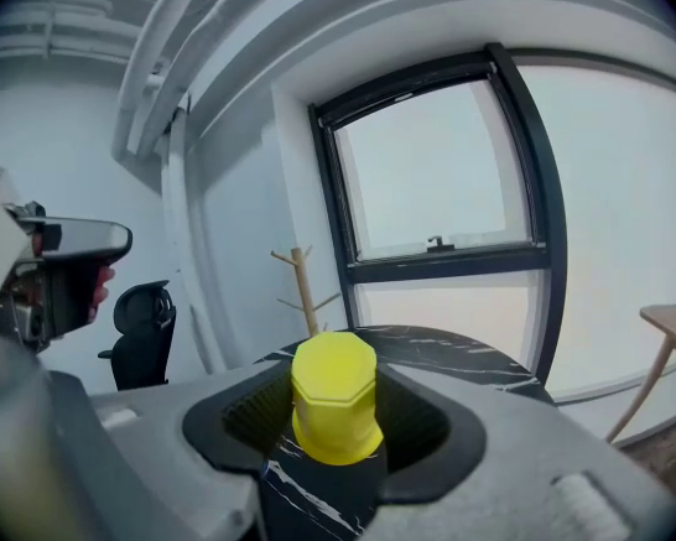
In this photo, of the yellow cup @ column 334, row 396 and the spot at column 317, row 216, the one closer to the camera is the yellow cup @ column 334, row 396.
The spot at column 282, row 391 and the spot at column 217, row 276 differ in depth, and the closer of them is the spot at column 282, row 391.
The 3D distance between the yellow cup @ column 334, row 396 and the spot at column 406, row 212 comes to 86.0cm.
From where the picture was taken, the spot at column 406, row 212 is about 81.2cm away.
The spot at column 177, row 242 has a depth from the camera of 78.6cm.
